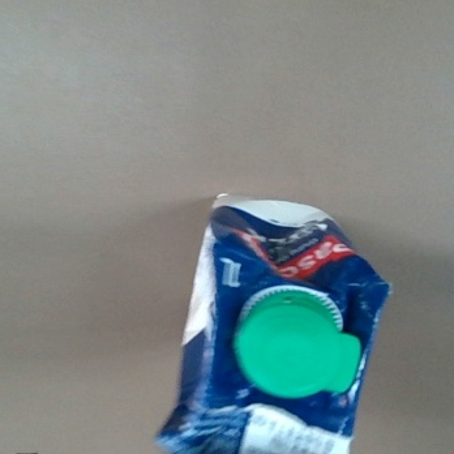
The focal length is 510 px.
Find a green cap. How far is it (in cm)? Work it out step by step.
Position in the image: (295, 352)
Edges: (235, 341), (359, 341)
Size in pixels = 359 − 235 = 124 px
Real size ≈ 3.7 cm
Distance = focal length × real size / size in pixels = 510 × 3.7 / 124 = 15.2 cm
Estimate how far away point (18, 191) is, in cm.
33.8
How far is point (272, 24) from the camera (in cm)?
30.3
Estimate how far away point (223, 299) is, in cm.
15.7
